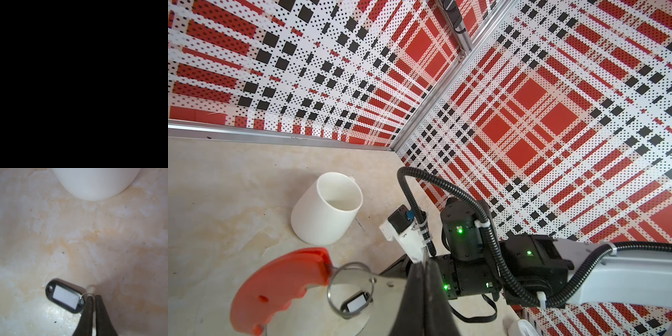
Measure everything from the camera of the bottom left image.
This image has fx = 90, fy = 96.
[request] From this vantage point, how far off is the keys at (65, 295), in centimetres?
[reply] The distance between the lens and the keys at (65, 295) is 10.9 cm.
[request] Depth-wise, which is further back, the point at (144, 248) or the point at (2, 249)?
[reply] From the camera's viewpoint, the farther of the point at (144, 248) and the point at (2, 249) is the point at (2, 249).
[request] How do the point at (110, 187) and the point at (53, 194) compare, which is closer to the camera?
[reply] Of the point at (53, 194) and the point at (110, 187), the one nearer the lens is the point at (110, 187).
